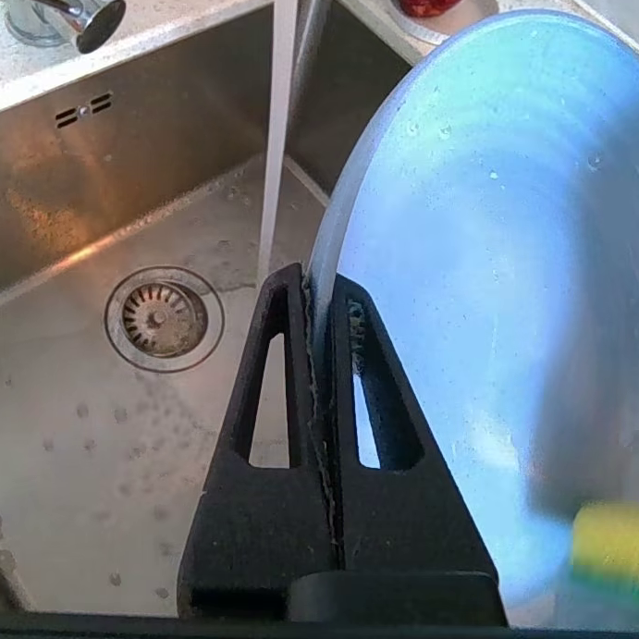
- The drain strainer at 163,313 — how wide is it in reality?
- 4.7 inches
